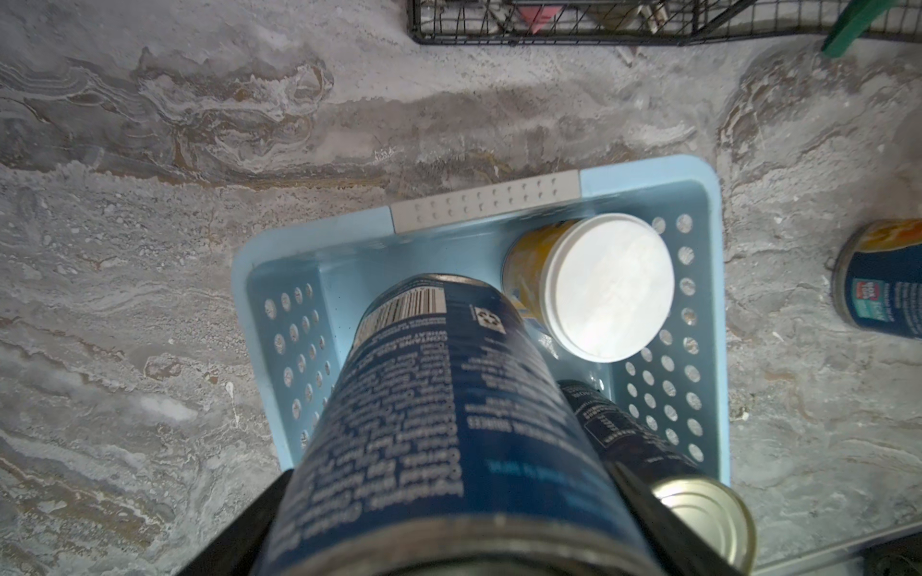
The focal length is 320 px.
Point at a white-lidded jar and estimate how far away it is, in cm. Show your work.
Position in the image: (590, 274)
Endpoints: (547, 329), (647, 224)
Size in the image = √((647 - 547)² + (329 - 224)²) = 145 px
True size ≈ 6.4 cm
Distance = focal length × true size / size in the image = 320 × 6.4 / 145 = 14.1 cm
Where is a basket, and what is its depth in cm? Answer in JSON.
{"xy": [350, 270], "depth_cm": 20.7}
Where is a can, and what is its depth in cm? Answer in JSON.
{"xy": [449, 466], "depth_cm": 4.8}
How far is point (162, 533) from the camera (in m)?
0.219
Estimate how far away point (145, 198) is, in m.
0.187
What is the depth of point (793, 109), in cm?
22.9
